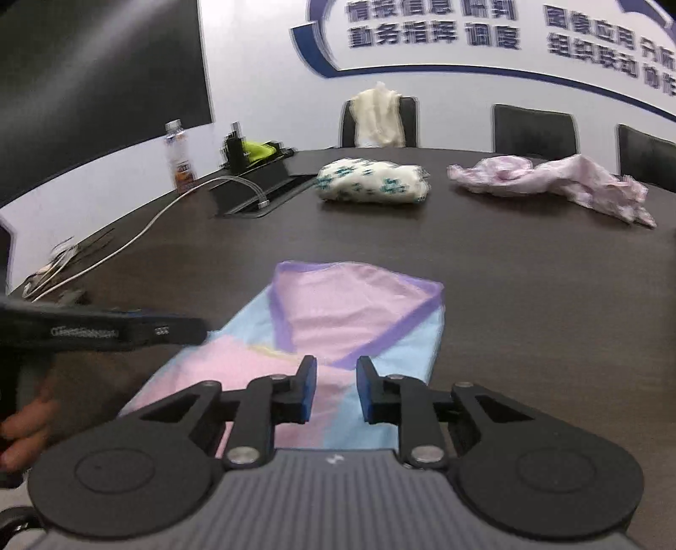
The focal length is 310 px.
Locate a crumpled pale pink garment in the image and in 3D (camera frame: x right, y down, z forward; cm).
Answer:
(554, 182), at (38.4, -18.3, 43.8)

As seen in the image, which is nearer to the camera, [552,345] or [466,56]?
[552,345]

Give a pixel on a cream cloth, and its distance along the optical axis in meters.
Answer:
(378, 116), 1.634 meters

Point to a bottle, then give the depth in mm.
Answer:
[180, 157], 719 mm

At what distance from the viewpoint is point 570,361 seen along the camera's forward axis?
0.18 metres

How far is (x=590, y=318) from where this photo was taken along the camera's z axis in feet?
0.70

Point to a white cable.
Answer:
(150, 223)

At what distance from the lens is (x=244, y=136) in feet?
9.36

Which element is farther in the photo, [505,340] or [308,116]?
[308,116]

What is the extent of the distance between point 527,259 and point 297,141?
2.81 metres

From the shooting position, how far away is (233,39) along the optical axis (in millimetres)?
2181

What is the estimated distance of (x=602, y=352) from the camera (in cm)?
18.0

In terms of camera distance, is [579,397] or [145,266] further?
[145,266]

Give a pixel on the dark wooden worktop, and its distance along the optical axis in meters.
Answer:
(528,296), 0.254 meters

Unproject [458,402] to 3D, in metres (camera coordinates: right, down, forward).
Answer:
(0.034, 0.033, 0.080)

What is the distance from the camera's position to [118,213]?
1.72 metres

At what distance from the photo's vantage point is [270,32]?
2176 millimetres

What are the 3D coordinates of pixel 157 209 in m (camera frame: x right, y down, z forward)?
(-0.452, -0.195, 0.690)

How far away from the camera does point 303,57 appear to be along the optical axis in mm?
2250

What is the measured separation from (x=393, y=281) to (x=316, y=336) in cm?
9.2

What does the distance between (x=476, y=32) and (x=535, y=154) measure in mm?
1355

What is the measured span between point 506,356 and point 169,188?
2.45 metres

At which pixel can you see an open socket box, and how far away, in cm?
(258, 191), 63.5 cm
